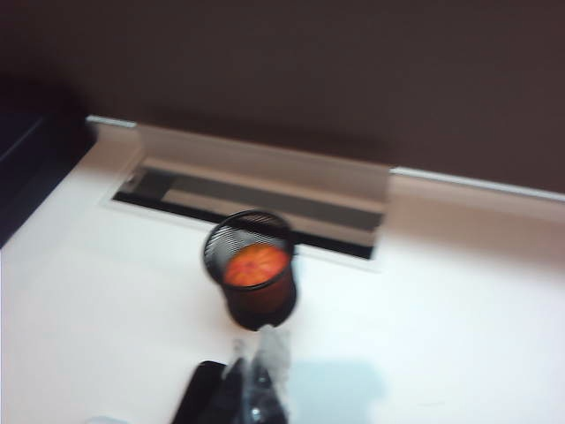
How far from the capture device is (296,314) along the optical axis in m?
0.441

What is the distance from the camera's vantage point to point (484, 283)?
1.448 ft

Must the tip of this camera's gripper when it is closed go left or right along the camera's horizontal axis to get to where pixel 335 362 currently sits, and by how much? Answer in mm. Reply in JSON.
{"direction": "right", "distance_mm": 58}

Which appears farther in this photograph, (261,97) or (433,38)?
(261,97)

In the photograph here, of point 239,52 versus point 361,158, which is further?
point 361,158

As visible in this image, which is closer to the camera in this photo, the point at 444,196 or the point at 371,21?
the point at 371,21

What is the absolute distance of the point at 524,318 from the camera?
41.4 centimetres

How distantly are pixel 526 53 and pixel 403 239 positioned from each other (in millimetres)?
228

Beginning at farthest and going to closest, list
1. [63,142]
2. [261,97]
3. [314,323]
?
1. [63,142]
2. [261,97]
3. [314,323]

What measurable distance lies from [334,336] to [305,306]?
4.5 centimetres

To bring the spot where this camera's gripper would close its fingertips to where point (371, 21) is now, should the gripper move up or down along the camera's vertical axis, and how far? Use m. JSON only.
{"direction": "up", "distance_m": 0.213}

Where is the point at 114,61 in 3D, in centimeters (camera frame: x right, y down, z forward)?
(-22.5, -19.4, 52.5)

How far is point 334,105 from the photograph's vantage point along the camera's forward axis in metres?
0.469

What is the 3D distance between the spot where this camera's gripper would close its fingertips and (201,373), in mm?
339

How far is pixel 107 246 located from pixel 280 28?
344 millimetres

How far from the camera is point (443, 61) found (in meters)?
0.383

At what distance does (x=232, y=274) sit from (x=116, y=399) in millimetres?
173

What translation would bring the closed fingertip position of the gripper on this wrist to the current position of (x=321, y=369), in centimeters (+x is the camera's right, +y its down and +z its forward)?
(4.3, 12.2, 30.8)

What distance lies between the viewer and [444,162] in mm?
489

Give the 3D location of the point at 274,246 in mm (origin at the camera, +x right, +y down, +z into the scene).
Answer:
(-14, 37, 416)

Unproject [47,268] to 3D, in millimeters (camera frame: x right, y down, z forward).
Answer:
(-305, 73, 513)

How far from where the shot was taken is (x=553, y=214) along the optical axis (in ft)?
1.592

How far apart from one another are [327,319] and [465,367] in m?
0.141

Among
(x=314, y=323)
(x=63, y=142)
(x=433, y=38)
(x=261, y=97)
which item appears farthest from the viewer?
(x=63, y=142)

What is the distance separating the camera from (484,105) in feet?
1.339

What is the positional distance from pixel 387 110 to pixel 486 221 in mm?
183

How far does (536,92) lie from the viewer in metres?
0.380
